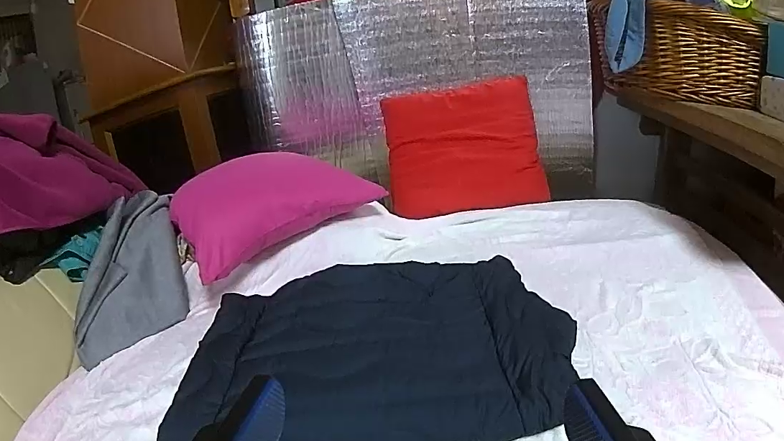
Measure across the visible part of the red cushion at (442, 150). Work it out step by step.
True span: about 39.8 cm
Edge pixels: (388, 158), (537, 137)
Span in pixels = sqrt((537 - 388)^2 + (158 - 137)^2) = 150 px
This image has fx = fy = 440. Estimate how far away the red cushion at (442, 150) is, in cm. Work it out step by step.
Distance from the camera = focal length * true span / span in pixels = 440 * 39.8 / 150 = 116.7 cm
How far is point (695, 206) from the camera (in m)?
1.121
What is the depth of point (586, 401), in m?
0.101
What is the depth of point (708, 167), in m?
1.053
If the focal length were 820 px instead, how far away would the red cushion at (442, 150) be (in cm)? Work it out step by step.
Distance from the camera = focal length * true span / span in pixels = 820 * 39.8 / 150 = 217.6 cm
